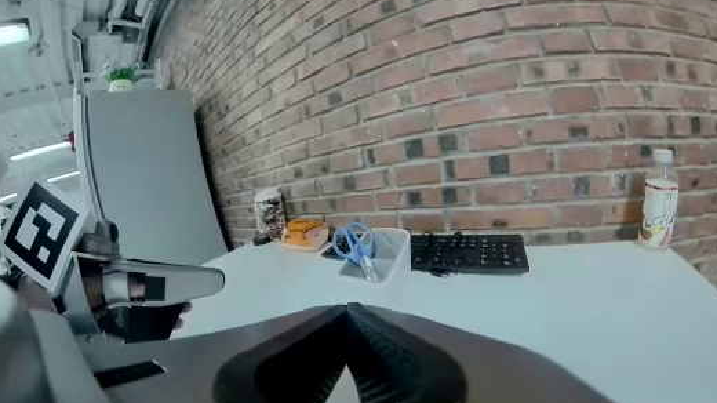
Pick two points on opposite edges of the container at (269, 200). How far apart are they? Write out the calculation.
Physical size ≈ 17.0 cm
Edge pixels: (267, 190), (273, 239)
Apparent size = sqrt((273 - 267)^2 + (239 - 190)^2) = 49 px
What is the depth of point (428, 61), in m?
0.380
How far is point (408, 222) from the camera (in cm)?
50.6
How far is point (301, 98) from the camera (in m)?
0.571
